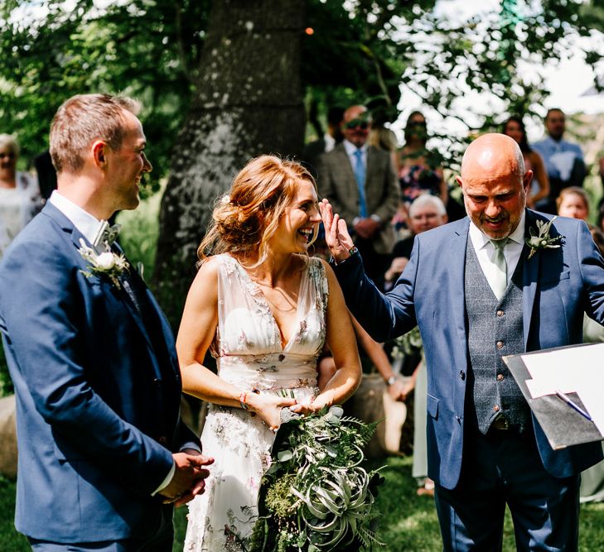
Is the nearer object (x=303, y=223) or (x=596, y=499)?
(x=303, y=223)

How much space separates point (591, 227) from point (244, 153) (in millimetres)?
3078

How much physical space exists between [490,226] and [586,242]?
40 cm

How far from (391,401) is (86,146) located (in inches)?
201

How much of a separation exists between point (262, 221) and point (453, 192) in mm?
7195

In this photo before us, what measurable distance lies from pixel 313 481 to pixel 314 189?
1.29 metres

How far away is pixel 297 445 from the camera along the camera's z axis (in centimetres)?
315

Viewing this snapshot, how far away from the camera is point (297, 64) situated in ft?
25.5

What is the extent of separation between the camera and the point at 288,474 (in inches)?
123

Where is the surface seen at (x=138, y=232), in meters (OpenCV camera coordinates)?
(-2.16, -0.58, 10.93)

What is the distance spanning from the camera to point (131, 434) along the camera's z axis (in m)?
2.46

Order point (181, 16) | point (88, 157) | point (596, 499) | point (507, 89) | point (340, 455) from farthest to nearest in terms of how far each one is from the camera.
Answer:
1. point (181, 16)
2. point (507, 89)
3. point (596, 499)
4. point (340, 455)
5. point (88, 157)

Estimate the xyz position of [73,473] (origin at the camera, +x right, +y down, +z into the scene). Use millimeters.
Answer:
(-684, 592, 2471)

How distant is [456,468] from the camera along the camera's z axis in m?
3.27

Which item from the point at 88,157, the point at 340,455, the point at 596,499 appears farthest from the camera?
the point at 596,499

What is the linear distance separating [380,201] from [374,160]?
1.40 feet

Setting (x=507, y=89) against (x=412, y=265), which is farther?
(x=507, y=89)

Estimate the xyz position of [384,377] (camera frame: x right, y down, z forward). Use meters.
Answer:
(0.71, 0.88, 7.12)

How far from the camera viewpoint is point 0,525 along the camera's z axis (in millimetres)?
5723

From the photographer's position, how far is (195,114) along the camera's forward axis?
306 inches

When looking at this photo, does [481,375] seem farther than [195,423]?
No

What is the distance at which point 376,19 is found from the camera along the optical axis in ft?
27.3

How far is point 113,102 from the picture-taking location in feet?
8.99
